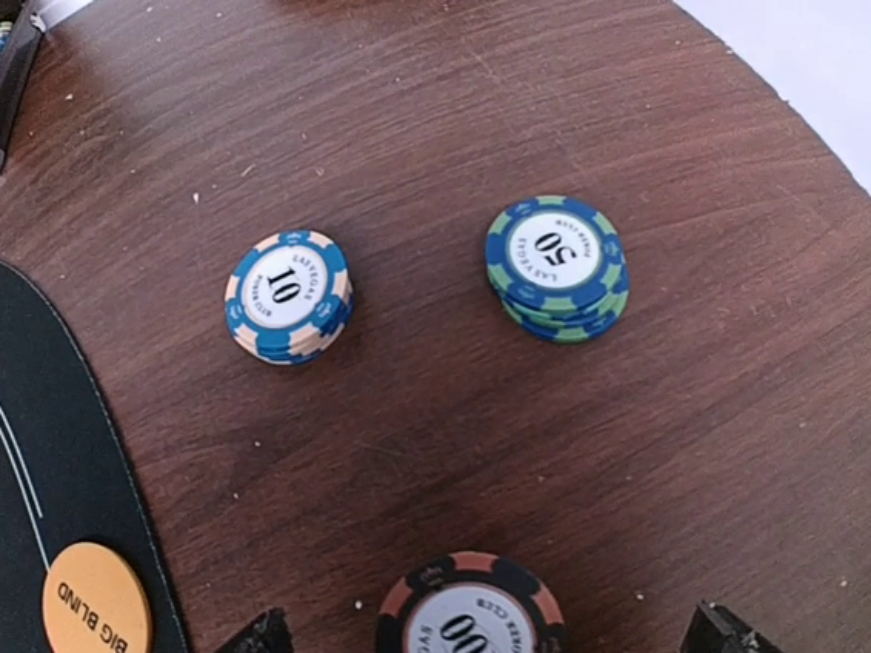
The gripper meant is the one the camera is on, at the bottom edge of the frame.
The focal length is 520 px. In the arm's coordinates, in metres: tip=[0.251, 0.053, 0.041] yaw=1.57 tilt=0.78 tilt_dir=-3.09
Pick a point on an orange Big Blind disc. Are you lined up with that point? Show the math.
Orange Big Blind disc: at (96, 612)
Spot straight below the gripper: (494, 642)
Error right in the image ≈ -0.124 m
Error up in the image ≈ -0.009 m (measured in the arm's xy plane; from this camera angle, the point appears above the landing spot)
Image right, in the arm's axes = (cos(yaw), sin(yaw)) = (cos(1.57), sin(1.57)) = (0.001, 1.000)
Image up, in the arm's axes = (-sin(yaw), cos(yaw)) = (-1.000, 0.001)
Move = error right × image right + error up × image up = -0.124 × (0.001, 1.000) + (-0.009) × (-1.000, 0.001) = (0.009, -0.124) m
Target = tip + move = (0.251, 0.053) + (0.009, -0.124) = (0.260, -0.071) m
Distance to move = √(0.009² + (-0.124)²) = 0.124 m
Lined up (within 0.02 m)? 0.124 ≥ 0.02, so no
